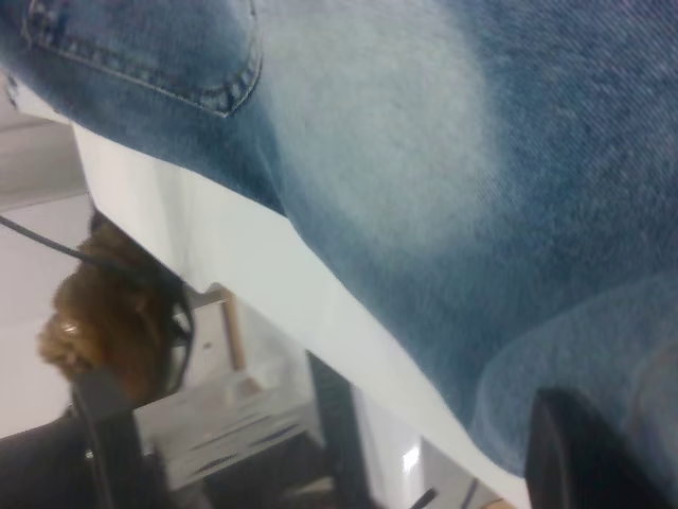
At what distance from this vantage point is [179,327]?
2.53m

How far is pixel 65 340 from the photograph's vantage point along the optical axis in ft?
7.59

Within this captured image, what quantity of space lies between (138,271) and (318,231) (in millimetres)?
2175

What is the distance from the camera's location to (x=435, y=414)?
0.25m

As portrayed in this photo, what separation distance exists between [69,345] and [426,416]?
2.27 meters

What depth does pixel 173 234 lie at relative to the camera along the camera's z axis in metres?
0.54

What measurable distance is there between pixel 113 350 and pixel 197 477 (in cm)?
101.5

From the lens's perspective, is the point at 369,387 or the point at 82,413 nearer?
the point at 369,387

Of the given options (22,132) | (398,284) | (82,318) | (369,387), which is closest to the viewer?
(398,284)

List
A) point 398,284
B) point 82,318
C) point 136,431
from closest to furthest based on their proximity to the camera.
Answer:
point 398,284, point 136,431, point 82,318

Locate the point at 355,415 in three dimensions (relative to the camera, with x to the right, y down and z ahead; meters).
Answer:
(0.041, 0.295, 1.234)

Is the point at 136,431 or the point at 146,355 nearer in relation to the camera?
the point at 136,431

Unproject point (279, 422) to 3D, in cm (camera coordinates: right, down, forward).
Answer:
(-12.5, 37.0, 147.5)

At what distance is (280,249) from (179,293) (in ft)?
7.18

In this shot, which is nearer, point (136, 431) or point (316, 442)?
point (136, 431)

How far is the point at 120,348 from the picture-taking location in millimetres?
2222

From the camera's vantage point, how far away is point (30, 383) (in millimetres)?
3797

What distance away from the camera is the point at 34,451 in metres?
0.45

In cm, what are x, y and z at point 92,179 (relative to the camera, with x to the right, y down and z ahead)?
(-30.5, -10.3, 82.0)

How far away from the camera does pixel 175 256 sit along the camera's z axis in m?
0.55

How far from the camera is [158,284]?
7.645 ft

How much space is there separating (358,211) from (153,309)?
218.9 centimetres

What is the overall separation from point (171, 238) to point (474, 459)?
1.234ft
